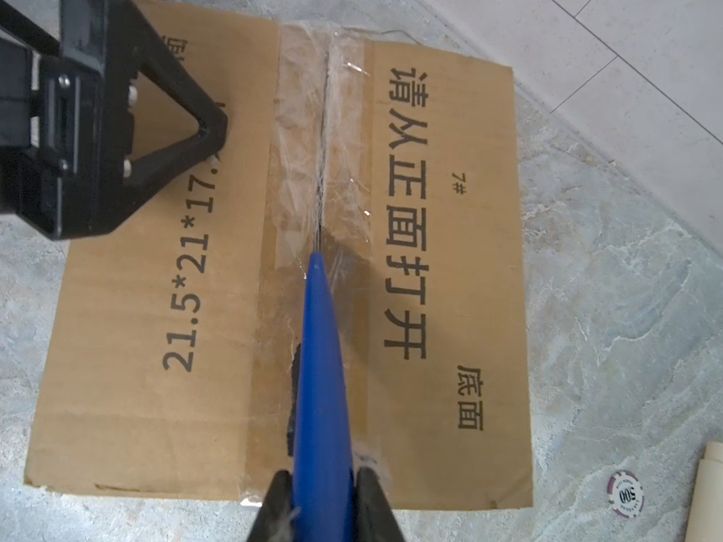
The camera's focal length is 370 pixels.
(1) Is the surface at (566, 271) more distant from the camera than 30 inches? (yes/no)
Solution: No
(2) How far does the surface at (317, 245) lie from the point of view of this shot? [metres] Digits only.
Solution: 0.162
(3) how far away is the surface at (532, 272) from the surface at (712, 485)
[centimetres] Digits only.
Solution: 25.9
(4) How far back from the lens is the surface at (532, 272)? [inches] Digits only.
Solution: 17.1
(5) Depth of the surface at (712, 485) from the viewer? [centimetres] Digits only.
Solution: 41.7
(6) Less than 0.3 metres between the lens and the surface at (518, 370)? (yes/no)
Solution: Yes
